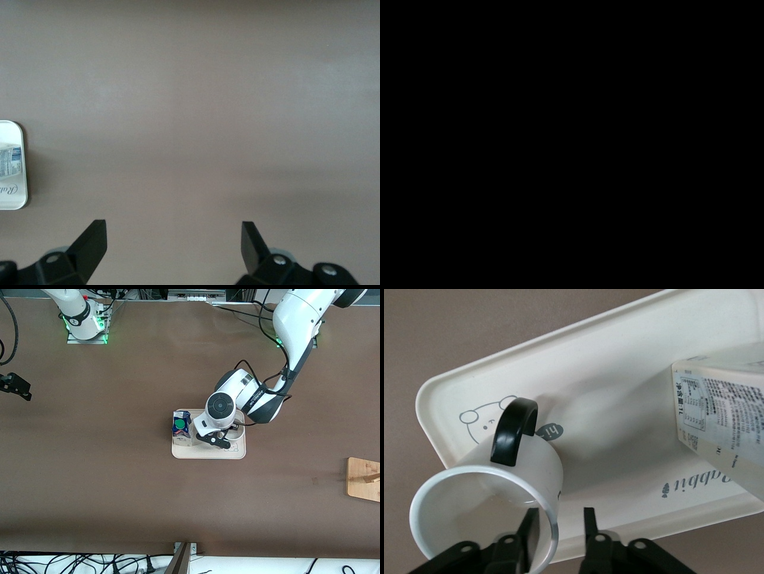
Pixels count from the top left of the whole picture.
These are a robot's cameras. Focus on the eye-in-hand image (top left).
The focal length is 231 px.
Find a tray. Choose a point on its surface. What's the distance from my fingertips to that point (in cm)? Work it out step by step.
Where the fingertips would meet: at (176, 227), depth ≈ 16.4 cm
Tray: at (13, 196), depth ≈ 56.2 cm
Ahead = object depth - fingertip depth = 56.2 - 16.4 = 39.8 cm
Right of the fingertips ≈ -42.9 cm
Down from the fingertips ≈ 7.1 cm
Total distance = √(ahead² + right² + down²) = √(39.8² + (-42.9)² + 7.1²) = 58.9 cm
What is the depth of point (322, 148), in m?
0.542
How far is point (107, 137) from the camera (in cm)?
55.0
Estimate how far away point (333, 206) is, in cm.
55.5
